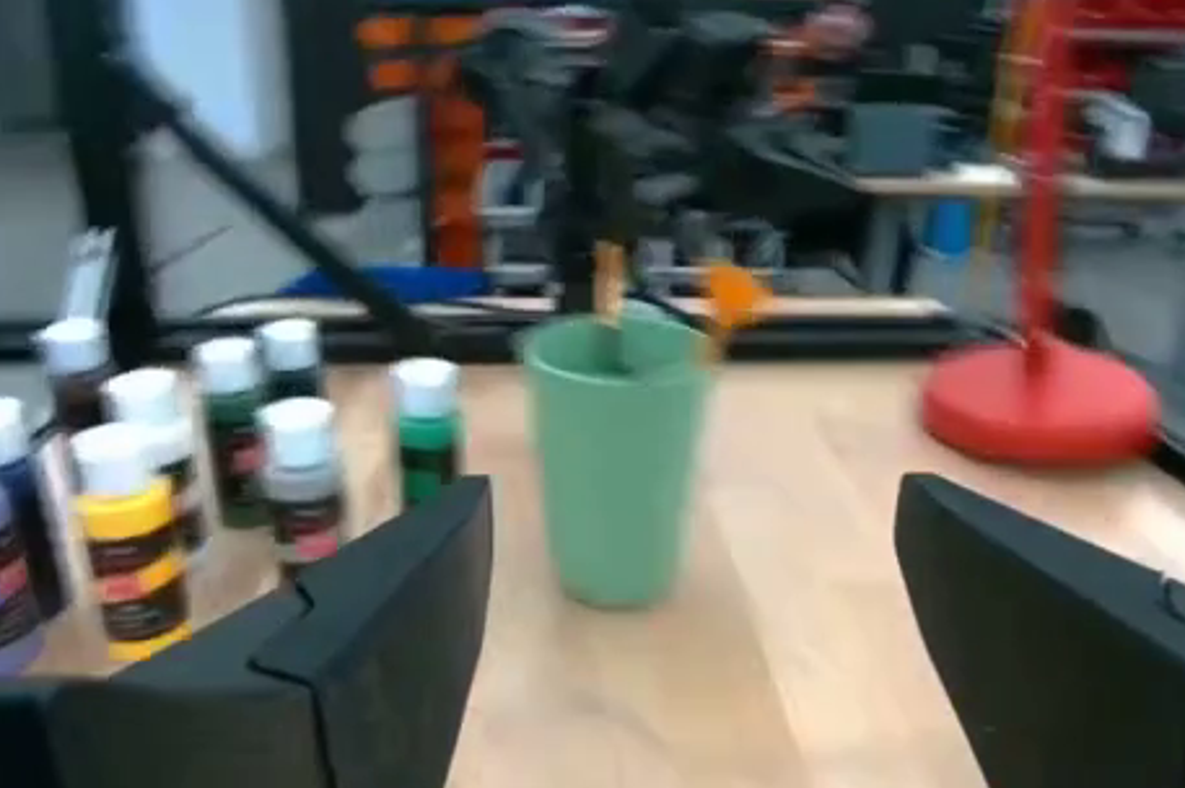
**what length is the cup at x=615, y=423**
Tip to tip, the cup at x=615, y=423 measures about 12.7 cm.

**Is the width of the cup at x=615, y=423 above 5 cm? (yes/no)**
Yes

